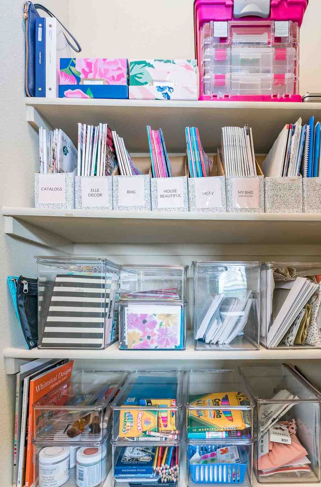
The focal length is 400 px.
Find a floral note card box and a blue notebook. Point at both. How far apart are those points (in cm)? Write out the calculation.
Floral note card box: at (163, 79), depth ~ 112.4 cm
Blue notebook: at (40, 57), depth ~ 111.5 cm
Difference across the image ~ 34.5 cm
Depth difference = 112.4 - 111.5 = 0.9 cm
Total distance = sqrt(difference across the image**2 + depth difference**2) = sqrt(34.5**2 + 0.9**2) = 34.5 cm
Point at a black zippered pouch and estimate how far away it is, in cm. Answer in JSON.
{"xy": [25, 307], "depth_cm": 106.7}
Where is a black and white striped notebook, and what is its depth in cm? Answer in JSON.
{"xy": [78, 311], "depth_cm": 107.8}
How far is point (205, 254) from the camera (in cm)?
142.1
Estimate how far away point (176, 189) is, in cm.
109.2
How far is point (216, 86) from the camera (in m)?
1.18
